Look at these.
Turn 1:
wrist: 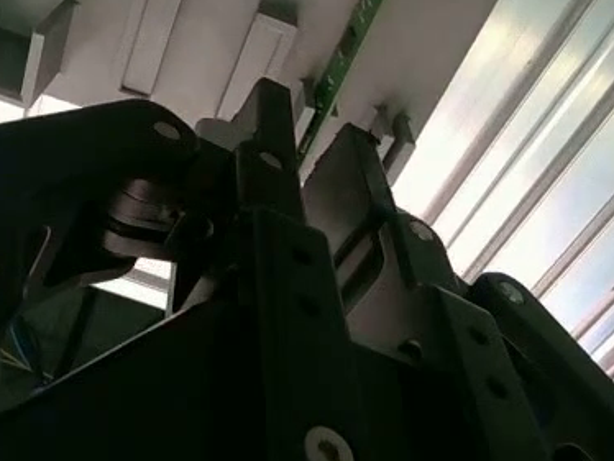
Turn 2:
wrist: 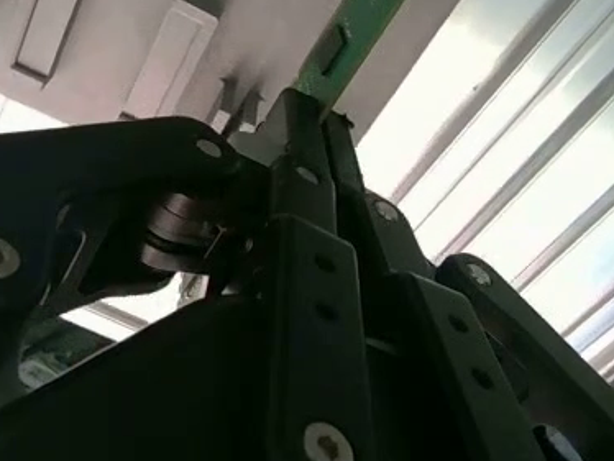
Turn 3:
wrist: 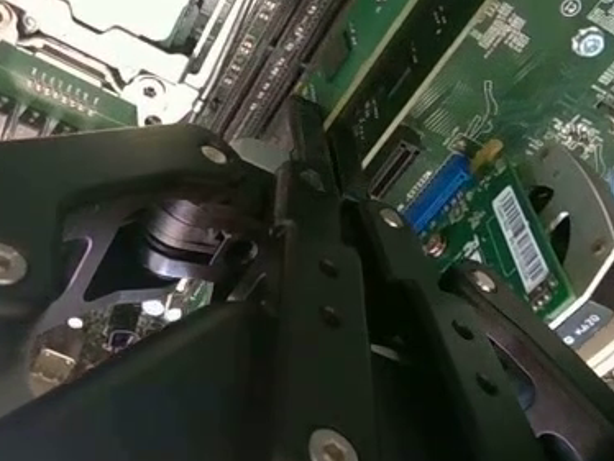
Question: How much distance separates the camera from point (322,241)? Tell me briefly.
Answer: Estimated at 10.6 cm.

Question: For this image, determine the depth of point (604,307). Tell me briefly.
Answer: Depth: 14.0 cm.

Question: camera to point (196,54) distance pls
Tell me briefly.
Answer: Depth: 17.5 cm.

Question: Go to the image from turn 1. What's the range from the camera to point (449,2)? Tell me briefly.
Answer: Maybe 26.0 cm.

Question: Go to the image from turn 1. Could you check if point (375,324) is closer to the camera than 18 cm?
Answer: Yes

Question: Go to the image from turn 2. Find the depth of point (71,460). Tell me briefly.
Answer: 6.2 cm from the camera.

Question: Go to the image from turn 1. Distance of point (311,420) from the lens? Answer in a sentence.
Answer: I'd say 6.9 cm.

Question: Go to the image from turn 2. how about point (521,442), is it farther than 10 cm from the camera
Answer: No

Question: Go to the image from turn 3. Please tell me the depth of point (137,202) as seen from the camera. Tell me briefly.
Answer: Estimated at 10.1 cm.

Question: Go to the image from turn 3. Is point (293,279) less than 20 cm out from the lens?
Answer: Yes

